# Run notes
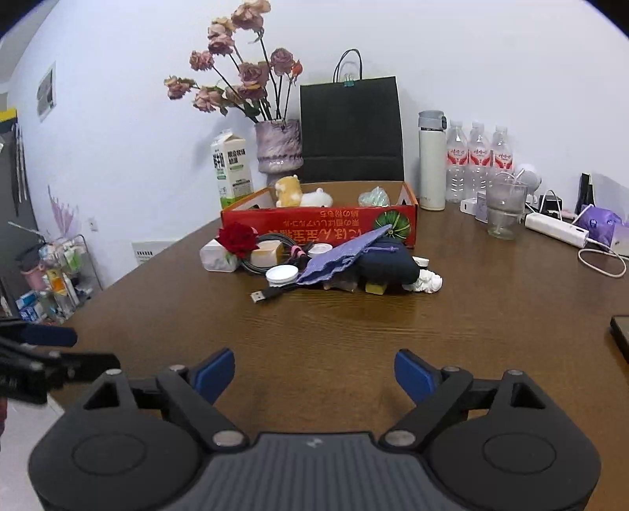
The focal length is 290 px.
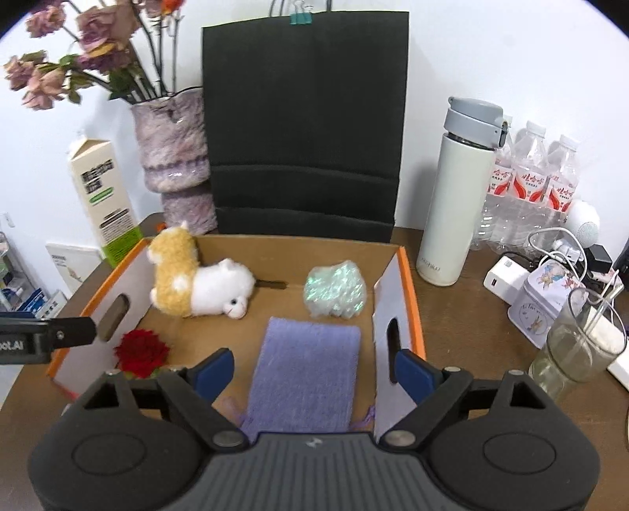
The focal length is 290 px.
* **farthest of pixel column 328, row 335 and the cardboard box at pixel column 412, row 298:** pixel column 328, row 335
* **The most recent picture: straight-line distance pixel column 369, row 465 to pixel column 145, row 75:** 17 inches
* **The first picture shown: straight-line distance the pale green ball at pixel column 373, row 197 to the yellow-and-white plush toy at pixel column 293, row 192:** 7 inches
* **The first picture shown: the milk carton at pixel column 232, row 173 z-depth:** 27 inches
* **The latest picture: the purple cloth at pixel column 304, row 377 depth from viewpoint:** 10 inches
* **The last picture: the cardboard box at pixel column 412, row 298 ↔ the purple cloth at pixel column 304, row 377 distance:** 5 inches
